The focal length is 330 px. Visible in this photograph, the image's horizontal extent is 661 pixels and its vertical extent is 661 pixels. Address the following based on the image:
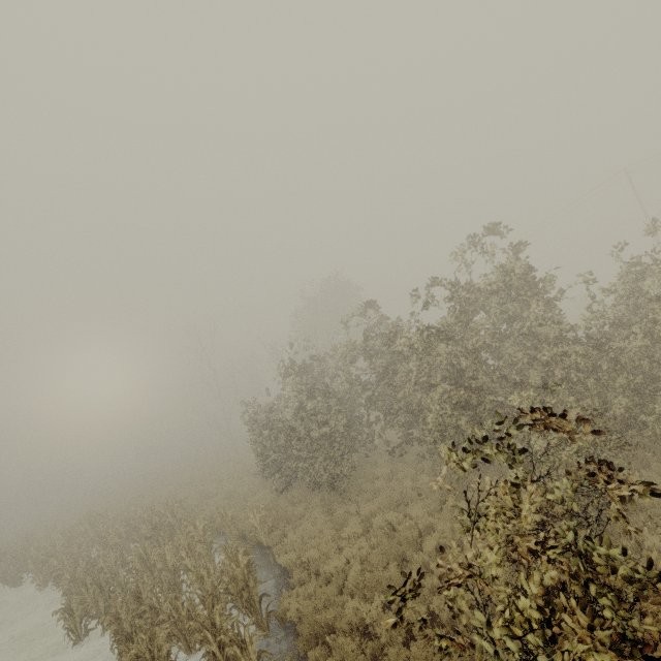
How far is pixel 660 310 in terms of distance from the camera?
8.16 metres

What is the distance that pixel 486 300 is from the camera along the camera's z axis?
11039 mm

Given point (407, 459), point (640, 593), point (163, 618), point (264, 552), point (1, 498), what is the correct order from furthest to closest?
point (1, 498), point (407, 459), point (264, 552), point (163, 618), point (640, 593)

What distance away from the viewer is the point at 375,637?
678 centimetres

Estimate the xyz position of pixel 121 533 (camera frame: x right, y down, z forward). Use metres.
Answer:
(-10.62, 10.30, 16.78)

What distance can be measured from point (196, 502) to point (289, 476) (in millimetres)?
7988

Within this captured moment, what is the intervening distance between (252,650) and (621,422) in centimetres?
1021

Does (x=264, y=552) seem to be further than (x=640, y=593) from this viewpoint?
Yes

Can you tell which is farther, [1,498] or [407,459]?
[1,498]

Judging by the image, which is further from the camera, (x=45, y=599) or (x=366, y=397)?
(x=45, y=599)

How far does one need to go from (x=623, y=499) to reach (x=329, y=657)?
7344 millimetres

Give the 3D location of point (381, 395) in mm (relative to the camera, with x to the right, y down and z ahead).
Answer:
(2297, 2901, 14852)

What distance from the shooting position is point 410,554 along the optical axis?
8.59 m

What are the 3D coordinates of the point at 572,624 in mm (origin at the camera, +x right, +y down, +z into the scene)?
(1335, 1619, 1821)

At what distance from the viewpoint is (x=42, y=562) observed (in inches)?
663

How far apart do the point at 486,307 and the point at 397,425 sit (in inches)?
239

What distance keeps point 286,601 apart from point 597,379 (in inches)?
381

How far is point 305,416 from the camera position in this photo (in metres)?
15.1

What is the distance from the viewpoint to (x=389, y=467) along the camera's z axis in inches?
565

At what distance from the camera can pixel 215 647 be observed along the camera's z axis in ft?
21.8

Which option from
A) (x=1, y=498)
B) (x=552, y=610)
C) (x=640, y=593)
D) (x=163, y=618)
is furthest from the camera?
(x=1, y=498)

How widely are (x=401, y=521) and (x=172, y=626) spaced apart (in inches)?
258
